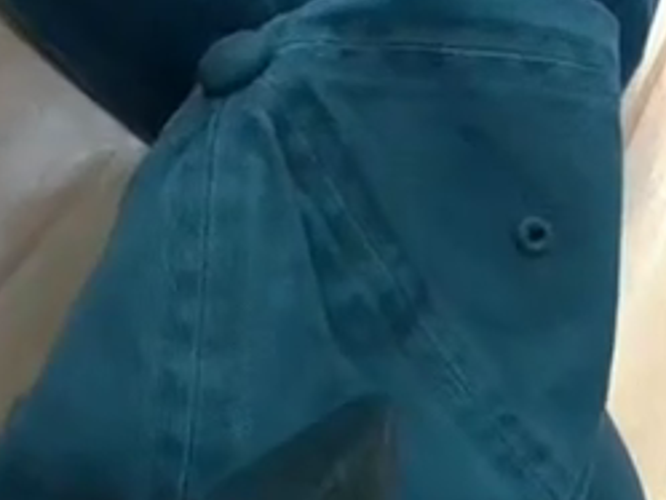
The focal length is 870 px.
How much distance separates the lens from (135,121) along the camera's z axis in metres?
0.233

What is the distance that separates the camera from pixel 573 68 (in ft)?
0.578

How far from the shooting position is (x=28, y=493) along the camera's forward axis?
0.505 feet

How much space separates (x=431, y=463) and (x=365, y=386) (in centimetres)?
2.4

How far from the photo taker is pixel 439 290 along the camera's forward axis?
0.592 feet

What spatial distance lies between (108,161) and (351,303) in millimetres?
87

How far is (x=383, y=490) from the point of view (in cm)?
9.6

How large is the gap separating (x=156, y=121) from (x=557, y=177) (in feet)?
0.350

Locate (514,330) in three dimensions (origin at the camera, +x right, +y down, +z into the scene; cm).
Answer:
(3.9, 1.7, 18.3)

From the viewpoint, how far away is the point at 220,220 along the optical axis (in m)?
0.155

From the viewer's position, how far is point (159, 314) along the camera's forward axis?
0.149 metres

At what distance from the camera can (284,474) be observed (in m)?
0.082

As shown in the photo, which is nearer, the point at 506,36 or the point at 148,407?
the point at 148,407

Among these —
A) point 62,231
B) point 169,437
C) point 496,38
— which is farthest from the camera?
point 62,231

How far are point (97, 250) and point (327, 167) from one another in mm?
79

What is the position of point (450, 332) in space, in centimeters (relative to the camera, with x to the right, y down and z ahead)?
(2.5, 1.7, 18.2)

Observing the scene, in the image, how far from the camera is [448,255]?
180 millimetres

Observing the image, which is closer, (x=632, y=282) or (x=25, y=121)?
(x=25, y=121)

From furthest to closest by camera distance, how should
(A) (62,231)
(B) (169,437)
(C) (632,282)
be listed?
1. (C) (632,282)
2. (A) (62,231)
3. (B) (169,437)

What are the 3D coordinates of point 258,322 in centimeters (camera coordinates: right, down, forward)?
(-1.2, 1.2, 15.4)

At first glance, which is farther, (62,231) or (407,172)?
(62,231)

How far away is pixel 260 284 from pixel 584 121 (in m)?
0.076
